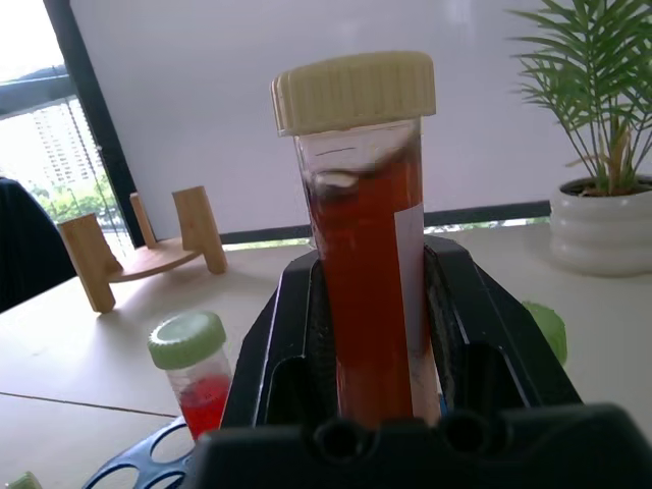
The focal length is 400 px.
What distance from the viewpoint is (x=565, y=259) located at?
1.290ft

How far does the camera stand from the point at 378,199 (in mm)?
77

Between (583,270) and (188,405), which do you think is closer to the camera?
(188,405)

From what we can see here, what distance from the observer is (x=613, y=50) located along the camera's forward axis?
297 mm

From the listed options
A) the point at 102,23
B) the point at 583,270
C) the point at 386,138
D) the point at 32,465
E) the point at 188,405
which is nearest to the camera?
the point at 386,138

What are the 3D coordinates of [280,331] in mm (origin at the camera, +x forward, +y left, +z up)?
(70, 7, -15)

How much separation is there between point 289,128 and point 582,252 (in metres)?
0.390

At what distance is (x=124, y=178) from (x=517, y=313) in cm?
98.6

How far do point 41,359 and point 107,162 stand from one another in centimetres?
55.2

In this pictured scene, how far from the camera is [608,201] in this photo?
34.8 cm

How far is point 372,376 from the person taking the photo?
0.296ft

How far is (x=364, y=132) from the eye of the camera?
7.5cm

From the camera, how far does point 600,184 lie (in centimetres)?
37.4

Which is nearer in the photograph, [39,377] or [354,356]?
[354,356]

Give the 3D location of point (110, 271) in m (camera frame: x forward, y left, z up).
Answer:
(0.574, 0.304, -0.036)

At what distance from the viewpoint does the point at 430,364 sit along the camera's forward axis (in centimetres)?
9.5

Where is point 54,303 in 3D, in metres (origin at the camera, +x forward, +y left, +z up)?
(0.636, 0.429, -0.091)

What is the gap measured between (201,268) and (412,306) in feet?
1.995

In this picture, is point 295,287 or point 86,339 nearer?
point 295,287

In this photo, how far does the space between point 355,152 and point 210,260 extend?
22.28 inches

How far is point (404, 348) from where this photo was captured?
0.291 feet

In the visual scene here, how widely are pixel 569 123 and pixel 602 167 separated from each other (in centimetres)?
6.5

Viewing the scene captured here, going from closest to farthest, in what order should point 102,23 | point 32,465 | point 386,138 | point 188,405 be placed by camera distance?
point 386,138 → point 188,405 → point 32,465 → point 102,23
